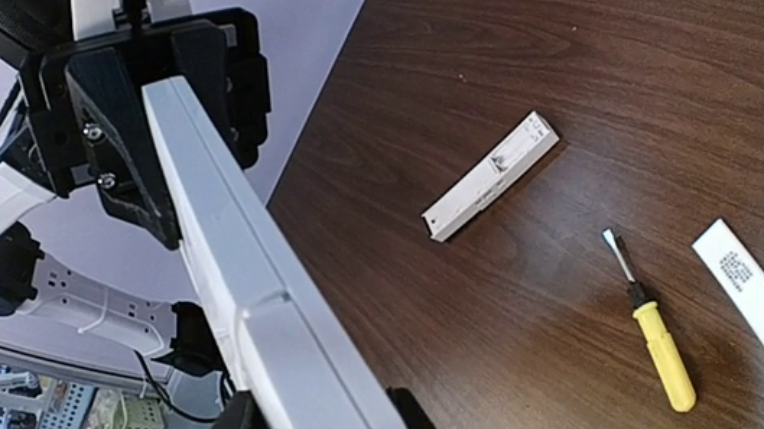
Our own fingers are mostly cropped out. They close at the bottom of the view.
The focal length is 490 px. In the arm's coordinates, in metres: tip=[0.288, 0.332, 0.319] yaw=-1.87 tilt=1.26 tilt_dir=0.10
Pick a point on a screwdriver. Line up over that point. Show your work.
Screwdriver: at (662, 347)
Where the gripper would land: (666, 395)
Gap right in the picture ~ 0.005 m
Gap up in the picture ~ 0.033 m
Picture right, in the arm's axes = (cos(yaw), sin(yaw)) = (cos(-1.87), sin(-1.87)) = (-0.295, -0.956)
Picture up, in the arm's axes = (-sin(yaw), cos(yaw)) = (0.956, -0.295)
Move = gap right * picture right + gap up * picture up = 0.005 * (-0.295, -0.956) + 0.033 * (0.956, -0.295) = (0.030, -0.015) m
New position = tip + move = (0.288, 0.332) + (0.030, -0.015) = (0.318, 0.317) m
Length of the move = sqrt(0.030**2 + (-0.015)**2) = 0.034 m
Already lined up (within 0.02 m)? 0.034 >= 0.02, so no
